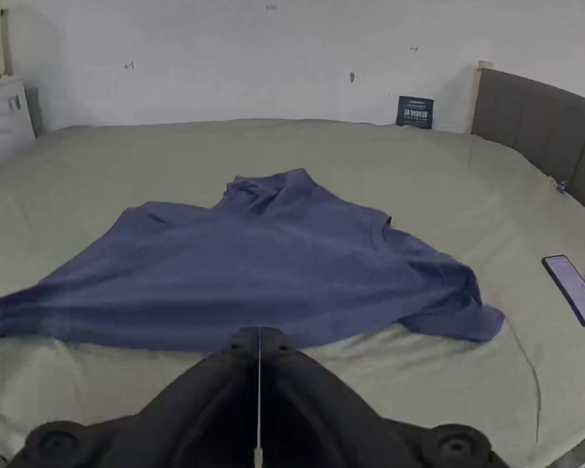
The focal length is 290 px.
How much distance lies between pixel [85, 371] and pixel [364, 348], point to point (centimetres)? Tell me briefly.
A string stretched from pixel [85, 371] to pixel [364, 348] would measure 30.4 cm.
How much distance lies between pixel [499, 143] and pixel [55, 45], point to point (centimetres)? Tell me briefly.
A string stretched from pixel [499, 143] to pixel [55, 45] would measure 202.0 cm.
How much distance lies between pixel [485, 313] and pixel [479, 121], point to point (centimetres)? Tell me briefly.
A string stretched from pixel [485, 313] to pixel [479, 121] would measure 104.8 cm.
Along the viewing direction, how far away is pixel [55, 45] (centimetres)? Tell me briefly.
The depth of pixel [55, 45] is 83.7 cm.
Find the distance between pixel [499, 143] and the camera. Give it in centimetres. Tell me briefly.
The range from the camera to pixel [499, 143] is 87.2 cm.
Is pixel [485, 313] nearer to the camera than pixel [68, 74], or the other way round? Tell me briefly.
Checking pixel [68, 74] against pixel [485, 313], the one with less depth is pixel [485, 313].
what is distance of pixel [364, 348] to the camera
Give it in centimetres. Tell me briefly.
Pixel [364, 348] sits 29.5 cm from the camera.
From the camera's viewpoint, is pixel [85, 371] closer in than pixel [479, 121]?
yep
